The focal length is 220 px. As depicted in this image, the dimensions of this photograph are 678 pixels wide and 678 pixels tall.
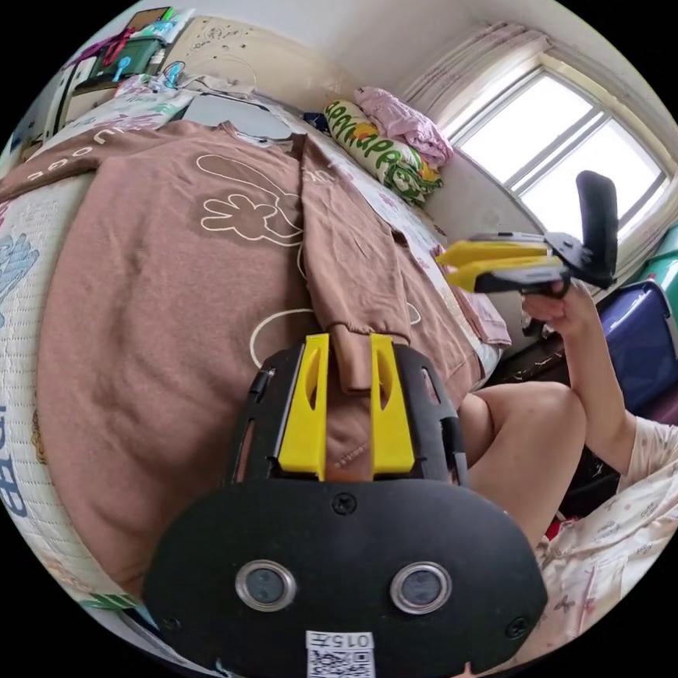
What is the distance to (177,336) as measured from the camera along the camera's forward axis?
150mm

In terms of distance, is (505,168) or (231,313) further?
(505,168)

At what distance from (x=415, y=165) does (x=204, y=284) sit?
5.210ft

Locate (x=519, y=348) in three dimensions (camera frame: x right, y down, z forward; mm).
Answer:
(1163, 70, 1121)

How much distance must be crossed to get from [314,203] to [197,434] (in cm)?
41.4

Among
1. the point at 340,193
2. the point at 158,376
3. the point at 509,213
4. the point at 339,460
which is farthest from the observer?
the point at 509,213

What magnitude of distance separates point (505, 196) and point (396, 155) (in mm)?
844

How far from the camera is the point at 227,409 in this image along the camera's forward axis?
0.148 m

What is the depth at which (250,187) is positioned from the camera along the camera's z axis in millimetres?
300

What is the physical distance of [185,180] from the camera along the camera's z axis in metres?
0.228

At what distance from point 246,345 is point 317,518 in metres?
0.163

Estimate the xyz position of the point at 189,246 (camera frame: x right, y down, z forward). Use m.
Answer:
(-0.161, -0.096, 0.191)

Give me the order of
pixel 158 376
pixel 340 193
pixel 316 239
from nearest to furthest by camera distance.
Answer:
pixel 158 376 → pixel 316 239 → pixel 340 193

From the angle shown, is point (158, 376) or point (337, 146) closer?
point (158, 376)

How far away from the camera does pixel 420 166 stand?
1.165 metres

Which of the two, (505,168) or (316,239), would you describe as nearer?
(316,239)

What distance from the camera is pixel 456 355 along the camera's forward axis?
1.303ft

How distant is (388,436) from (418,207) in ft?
6.122

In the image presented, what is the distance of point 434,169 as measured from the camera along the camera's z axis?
1.255m

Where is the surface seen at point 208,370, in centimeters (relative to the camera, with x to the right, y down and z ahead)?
(-10.2, 2.5, 15.4)

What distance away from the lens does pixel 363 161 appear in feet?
3.736

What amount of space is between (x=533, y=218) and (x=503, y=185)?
42.6cm

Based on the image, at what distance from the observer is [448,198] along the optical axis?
4.504 ft
